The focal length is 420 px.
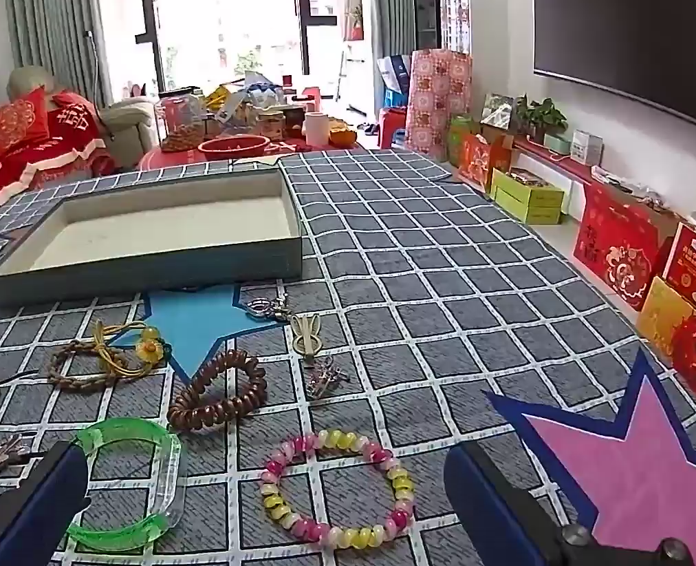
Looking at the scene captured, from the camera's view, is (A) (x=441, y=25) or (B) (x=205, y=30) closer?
(A) (x=441, y=25)

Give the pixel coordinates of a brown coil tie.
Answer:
[217, 389]

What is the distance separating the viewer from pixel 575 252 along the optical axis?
5.479 ft

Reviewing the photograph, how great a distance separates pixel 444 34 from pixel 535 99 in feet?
2.821

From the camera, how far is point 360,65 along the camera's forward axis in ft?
13.399

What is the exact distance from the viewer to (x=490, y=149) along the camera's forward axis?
2.239 m

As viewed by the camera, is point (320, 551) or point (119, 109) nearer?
point (320, 551)

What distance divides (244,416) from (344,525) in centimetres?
8.1

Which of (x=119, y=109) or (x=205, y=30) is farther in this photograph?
(x=205, y=30)

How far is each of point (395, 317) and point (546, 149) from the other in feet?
7.474

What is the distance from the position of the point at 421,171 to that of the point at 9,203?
27.70 inches

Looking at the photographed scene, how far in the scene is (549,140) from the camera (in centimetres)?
213.5

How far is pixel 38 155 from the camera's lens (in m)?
1.480

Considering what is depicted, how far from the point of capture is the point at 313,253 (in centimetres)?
38.2

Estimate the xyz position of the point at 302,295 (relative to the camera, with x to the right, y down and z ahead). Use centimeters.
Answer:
(-3.5, 0.9, 32.1)

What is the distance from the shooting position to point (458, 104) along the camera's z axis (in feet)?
8.555

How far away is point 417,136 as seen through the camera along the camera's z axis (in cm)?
267.3

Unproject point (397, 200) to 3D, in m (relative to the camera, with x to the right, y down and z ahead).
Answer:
(0.062, -0.100, 0.509)
